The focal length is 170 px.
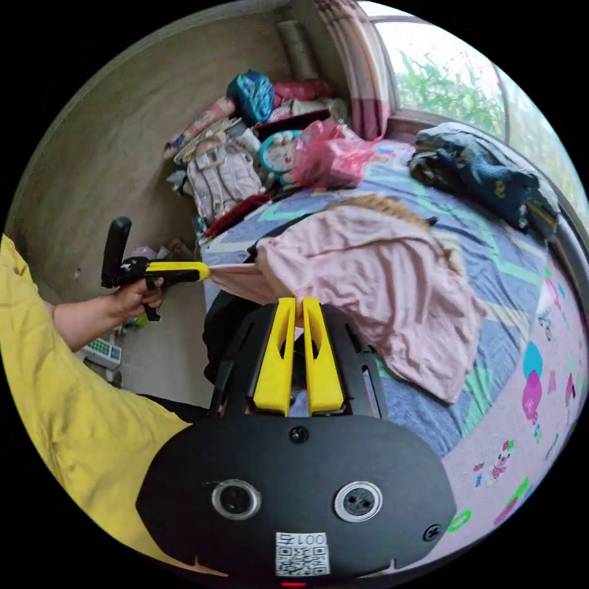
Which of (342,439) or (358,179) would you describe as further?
(358,179)

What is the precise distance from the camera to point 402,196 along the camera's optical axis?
602 millimetres

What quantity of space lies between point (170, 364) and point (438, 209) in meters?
2.75

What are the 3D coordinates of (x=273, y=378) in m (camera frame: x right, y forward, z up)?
(-0.009, 0.068, -0.033)

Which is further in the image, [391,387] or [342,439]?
[391,387]

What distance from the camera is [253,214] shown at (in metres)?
0.92

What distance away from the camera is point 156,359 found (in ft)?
6.09

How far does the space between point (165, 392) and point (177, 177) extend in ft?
7.55

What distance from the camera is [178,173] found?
102.2cm

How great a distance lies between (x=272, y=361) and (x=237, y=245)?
0.81m

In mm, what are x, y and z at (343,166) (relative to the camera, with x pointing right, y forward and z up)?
(231, 656, 629)

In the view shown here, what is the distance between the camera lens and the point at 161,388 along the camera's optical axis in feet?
5.23

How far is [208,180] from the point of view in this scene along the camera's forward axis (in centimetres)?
94.2

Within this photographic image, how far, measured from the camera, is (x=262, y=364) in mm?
73

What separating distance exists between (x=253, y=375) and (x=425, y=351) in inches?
14.48

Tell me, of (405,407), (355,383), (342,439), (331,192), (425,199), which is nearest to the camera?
(342,439)

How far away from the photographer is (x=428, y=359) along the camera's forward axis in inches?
10.94

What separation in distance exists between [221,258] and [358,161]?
0.84 m

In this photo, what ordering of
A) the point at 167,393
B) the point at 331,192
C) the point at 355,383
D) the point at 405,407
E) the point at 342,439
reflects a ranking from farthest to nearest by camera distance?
the point at 167,393
the point at 331,192
the point at 405,407
the point at 355,383
the point at 342,439

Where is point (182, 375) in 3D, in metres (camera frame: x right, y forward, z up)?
(-1.284, 1.604, -0.867)

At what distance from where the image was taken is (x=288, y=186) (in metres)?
0.95

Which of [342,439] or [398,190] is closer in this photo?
[342,439]

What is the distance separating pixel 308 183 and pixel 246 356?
3.517 feet
